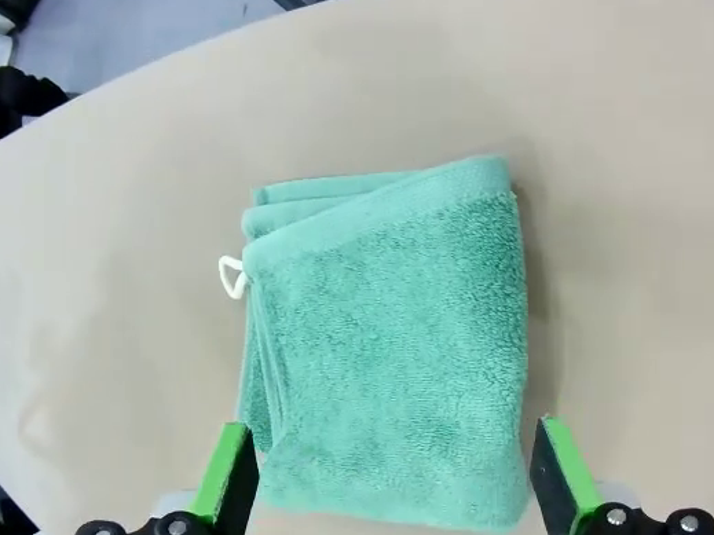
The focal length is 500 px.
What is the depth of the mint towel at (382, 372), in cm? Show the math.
Actual size ≈ 18.9 cm
Edge pixels: (381, 173), (384, 519)
Size in the image = √((384 - 381)² + (519 - 173)²) = 346 px
Distance from the camera = focal length × actual size / size in the image = 500 × 18.9 / 346 = 27.3 cm
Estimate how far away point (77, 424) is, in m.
0.474
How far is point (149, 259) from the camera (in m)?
0.389
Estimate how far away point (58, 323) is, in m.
0.484
